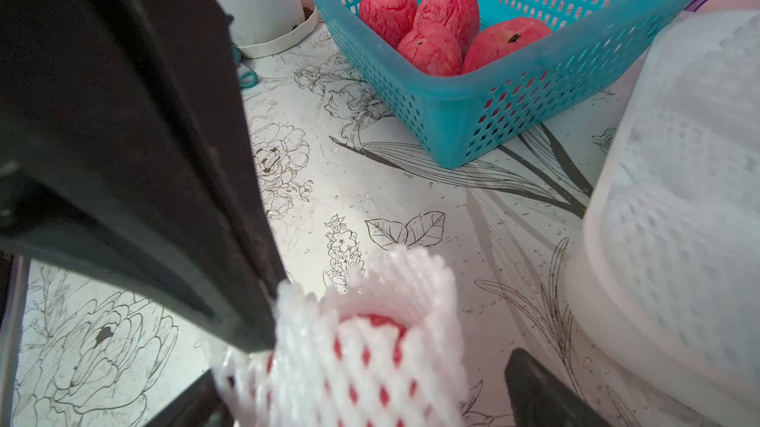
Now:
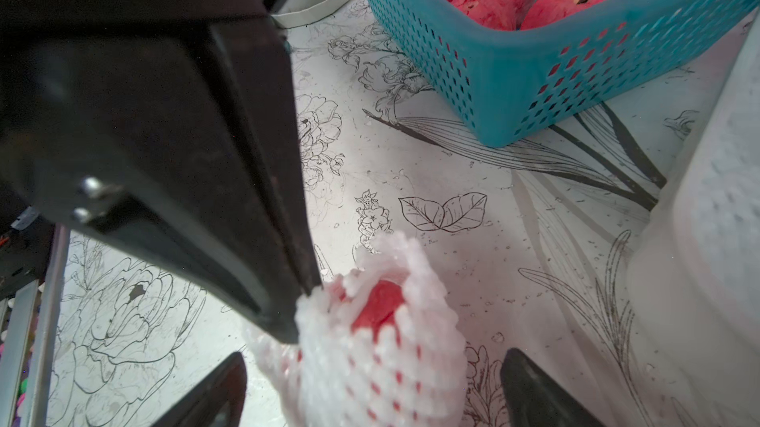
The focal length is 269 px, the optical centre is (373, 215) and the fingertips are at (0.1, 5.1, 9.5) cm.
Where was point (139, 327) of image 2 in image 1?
[107, 372]
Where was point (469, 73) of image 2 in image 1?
[418, 106]
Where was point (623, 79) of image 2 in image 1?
[554, 104]
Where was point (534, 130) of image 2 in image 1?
[483, 151]
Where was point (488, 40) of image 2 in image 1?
[426, 85]
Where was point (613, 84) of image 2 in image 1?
[546, 109]
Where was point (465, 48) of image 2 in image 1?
[411, 90]
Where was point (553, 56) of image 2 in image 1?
[483, 94]
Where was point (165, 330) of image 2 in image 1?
[135, 371]
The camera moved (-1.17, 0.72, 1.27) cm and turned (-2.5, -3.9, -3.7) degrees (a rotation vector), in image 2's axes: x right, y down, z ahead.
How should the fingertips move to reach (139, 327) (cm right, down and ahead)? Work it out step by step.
Same point in image 1: (107, 372)
Lens distortion: small
With the camera's turn undone = (107, 372) rotated by (2.5, 3.9, 3.7) degrees = (138, 332)
Shift in y = 332 - 327 = 5 px, too small to triangulate
Estimated depth ≈ 21.1 cm
Right of the camera ≈ -18.4 cm
Down from the camera ≈ 8.3 cm
From the fingertips = (right, down, depth) - fingertips = (-18.4, 8.3, 21.1) - (0.1, 5.1, 9.5) = (-18.5, 3.2, 11.6) cm
Between the fingers? no
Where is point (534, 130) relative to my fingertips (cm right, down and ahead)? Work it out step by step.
Same point in image 1: (483, 151)
Lens distortion: small
With the camera's turn undone = (483, 151) rotated by (2.5, 3.9, 3.7) degrees = (511, 144)
Shift in x = 511 - 534 = -23 px
Pixels from centre = 511 - 373 = 138 px
Depth = (focal length * move right - pixels from centre * move ahead) / shift = (269 * (-1.17) - 138 * 1.27) / (-23) = (-314.73 - 175.26) / (-23) = -489.99 / (-23) = 21.3 cm
Right of the camera ≈ 12.8 cm
Down from the camera ≈ -6.3 cm
From the fingertips = (right, down, depth) - fingertips = (12.8, -6.3, 21.3) - (0.1, 5.1, 9.5) = (12.7, -11.4, 11.8) cm
Between the fingers? no
